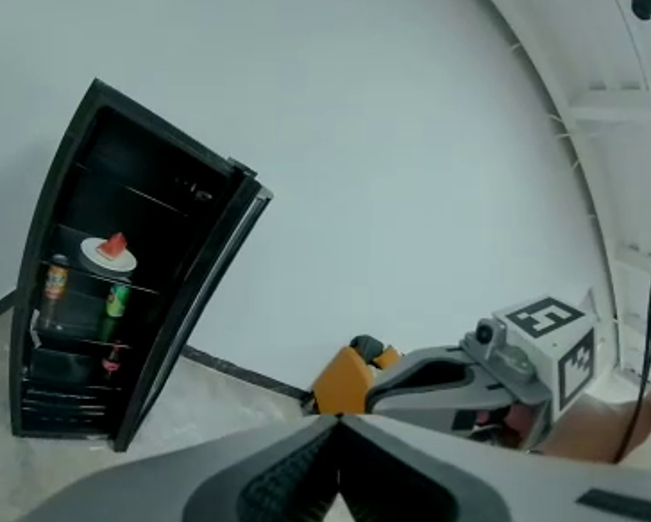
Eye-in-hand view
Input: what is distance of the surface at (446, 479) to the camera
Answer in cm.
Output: 5.2 cm
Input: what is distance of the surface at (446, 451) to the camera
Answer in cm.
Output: 6.6 cm
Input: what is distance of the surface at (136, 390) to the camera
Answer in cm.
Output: 67.0 cm
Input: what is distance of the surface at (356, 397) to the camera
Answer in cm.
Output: 138.0 cm
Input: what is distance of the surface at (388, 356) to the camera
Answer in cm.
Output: 160.8 cm
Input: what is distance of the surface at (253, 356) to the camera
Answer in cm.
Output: 149.5 cm
